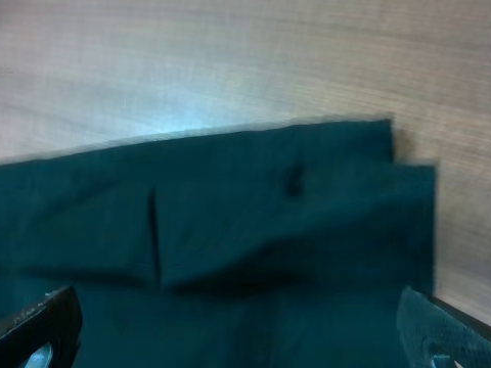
Is my end effector aligned on the dark green garment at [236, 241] inside 0.03 m?
(1) Yes
(2) No
Answer: 2
Tell me how much farther the gripper must advance to line up with the dark green garment.
(1) 0.111 m
(2) 0.070 m
(3) 0.045 m
Answer: 1
